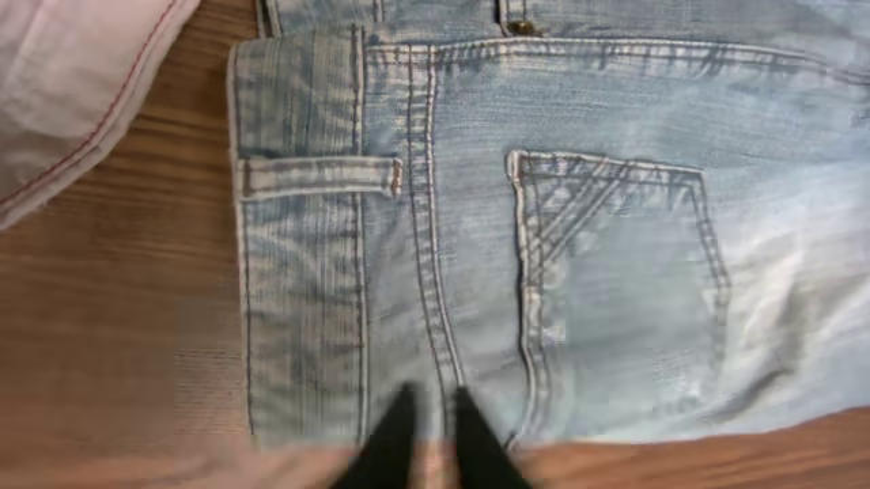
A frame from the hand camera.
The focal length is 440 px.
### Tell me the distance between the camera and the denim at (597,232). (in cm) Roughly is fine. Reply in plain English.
Close to 22 cm.

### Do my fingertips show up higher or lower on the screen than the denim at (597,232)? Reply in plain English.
The fingertips are lower in the image.

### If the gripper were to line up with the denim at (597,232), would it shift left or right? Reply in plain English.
The answer is right.

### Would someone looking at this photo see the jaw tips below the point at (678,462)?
No.

